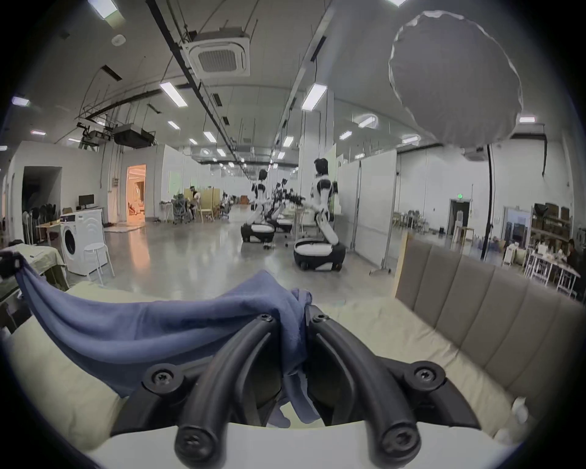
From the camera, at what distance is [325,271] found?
236.1 centimetres

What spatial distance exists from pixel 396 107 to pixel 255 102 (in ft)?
18.893

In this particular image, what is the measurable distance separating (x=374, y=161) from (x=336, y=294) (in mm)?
2117

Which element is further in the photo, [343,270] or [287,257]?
[287,257]

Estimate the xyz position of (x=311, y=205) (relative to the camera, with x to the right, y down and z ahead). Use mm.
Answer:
(224, -363, 2103)

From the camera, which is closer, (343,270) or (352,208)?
(343,270)

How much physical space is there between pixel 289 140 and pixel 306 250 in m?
5.981

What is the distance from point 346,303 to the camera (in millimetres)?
789

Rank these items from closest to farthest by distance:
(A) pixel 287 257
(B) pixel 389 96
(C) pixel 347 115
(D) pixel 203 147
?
(A) pixel 287 257
(B) pixel 389 96
(C) pixel 347 115
(D) pixel 203 147

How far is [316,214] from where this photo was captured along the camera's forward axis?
234.2cm

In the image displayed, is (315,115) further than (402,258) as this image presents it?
Yes

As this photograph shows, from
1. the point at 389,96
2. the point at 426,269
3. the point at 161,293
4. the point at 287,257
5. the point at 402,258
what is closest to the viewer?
the point at 426,269

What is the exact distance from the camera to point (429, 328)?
0.518m

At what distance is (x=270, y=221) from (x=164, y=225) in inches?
157.83

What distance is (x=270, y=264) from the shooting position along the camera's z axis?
2565 mm

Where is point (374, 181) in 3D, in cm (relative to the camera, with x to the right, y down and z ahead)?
(129.4, -84.4, 249.2)

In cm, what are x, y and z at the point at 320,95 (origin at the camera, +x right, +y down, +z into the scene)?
(62.7, -313.4, 308.5)

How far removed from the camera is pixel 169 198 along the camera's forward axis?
590.6cm

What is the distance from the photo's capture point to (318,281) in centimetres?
206.0

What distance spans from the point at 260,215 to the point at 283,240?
791mm

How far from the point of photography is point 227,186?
7566mm

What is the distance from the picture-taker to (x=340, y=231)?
12.280 ft

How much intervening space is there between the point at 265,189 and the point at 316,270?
79.17 inches
